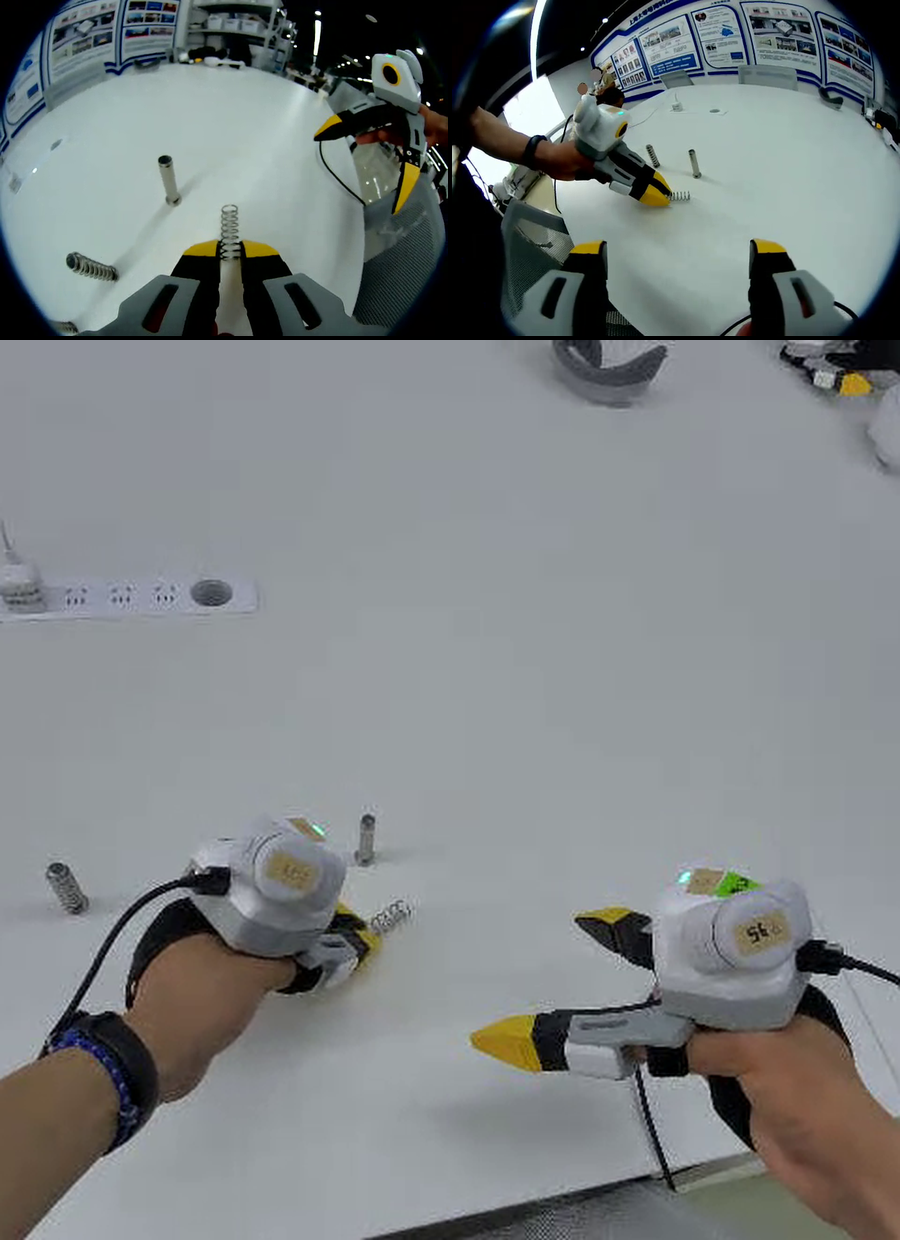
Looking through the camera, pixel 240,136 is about 249 mm away.
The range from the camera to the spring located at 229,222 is 140 mm.
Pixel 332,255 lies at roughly 123 mm from the camera.
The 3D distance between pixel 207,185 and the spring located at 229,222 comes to 51 mm.
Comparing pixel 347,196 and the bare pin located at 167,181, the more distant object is pixel 347,196.
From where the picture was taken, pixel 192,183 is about 167 mm away.
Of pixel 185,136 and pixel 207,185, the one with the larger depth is pixel 185,136.
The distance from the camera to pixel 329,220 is 157 mm.
